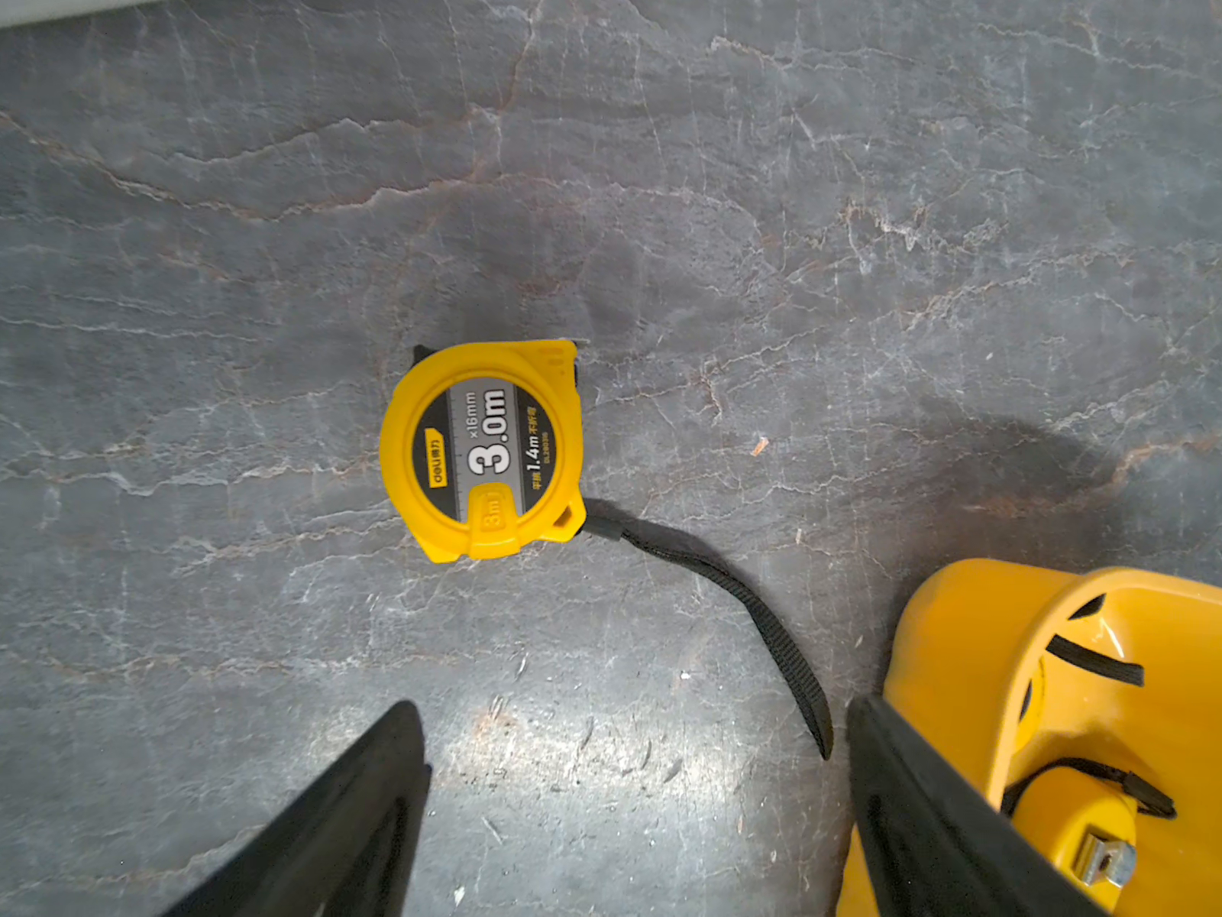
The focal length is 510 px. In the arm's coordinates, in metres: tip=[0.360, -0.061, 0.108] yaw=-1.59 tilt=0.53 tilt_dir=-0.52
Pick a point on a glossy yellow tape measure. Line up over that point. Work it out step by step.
Glossy yellow tape measure: at (483, 418)
Where the gripper would land: (561, 590)
Offset right in the picture: about -0.026 m
Offset up in the picture: about 0.058 m
Picture right, in the arm's axes = (cos(yaw), sin(yaw)) = (cos(-1.59), sin(-1.59)) = (-0.019, -1.000)
Picture up, in the arm's axes = (-sin(yaw), cos(yaw)) = (1.000, -0.019)
Move = offset right * picture right + offset up * picture up = -0.026 * (-0.019, -1.000) + 0.058 * (1.000, -0.019) = (0.058, 0.025) m
Target = tip + move = (0.360, -0.061) + (0.058, 0.025) = (0.418, -0.036) m
Length of the move = sqrt(0.058^2 + 0.025^2) = 0.063 m
Lined up already (within 0.02 m)? 0.063 >= 0.02, so no
